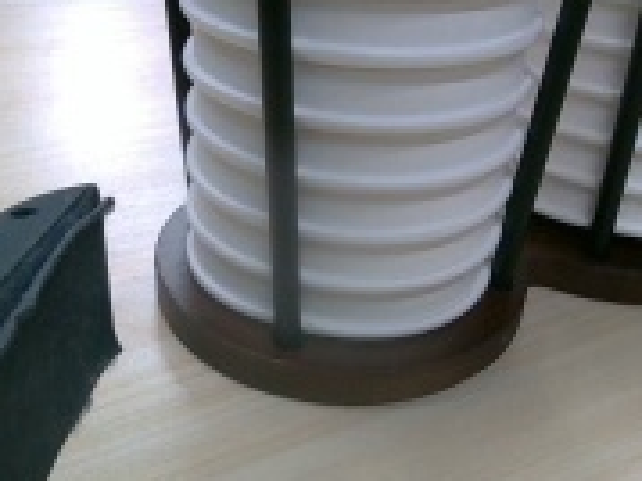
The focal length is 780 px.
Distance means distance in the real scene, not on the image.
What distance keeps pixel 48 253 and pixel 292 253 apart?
3.80 inches

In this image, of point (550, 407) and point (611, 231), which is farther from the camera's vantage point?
point (611, 231)

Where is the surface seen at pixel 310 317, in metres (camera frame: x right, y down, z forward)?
(-0.003, 0.018, 0.189)

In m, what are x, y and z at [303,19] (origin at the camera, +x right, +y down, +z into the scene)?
(-0.004, -0.044, 0.151)

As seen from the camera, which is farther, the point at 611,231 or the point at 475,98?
the point at 611,231

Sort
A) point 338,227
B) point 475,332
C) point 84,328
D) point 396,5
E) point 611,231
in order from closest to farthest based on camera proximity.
point 84,328, point 396,5, point 338,227, point 475,332, point 611,231

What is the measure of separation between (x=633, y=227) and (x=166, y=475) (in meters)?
0.147

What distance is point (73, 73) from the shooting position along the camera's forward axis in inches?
14.43

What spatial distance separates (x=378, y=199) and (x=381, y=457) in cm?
5.7

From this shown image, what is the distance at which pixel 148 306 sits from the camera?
218mm

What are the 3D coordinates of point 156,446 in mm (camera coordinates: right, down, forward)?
(-36, 45, 175)

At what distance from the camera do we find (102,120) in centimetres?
32.2

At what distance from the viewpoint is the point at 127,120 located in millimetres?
324

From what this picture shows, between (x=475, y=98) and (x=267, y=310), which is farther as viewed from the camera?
(x=267, y=310)

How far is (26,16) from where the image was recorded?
0.441m

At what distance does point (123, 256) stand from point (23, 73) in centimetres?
17.0

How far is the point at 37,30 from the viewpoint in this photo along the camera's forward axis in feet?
1.366

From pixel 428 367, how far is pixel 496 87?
0.224 feet

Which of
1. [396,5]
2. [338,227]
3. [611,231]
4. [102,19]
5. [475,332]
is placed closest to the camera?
[396,5]

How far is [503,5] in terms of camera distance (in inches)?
6.17

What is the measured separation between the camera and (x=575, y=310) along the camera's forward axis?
228 mm

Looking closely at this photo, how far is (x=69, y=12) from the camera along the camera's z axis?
452mm

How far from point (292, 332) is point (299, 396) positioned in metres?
0.016
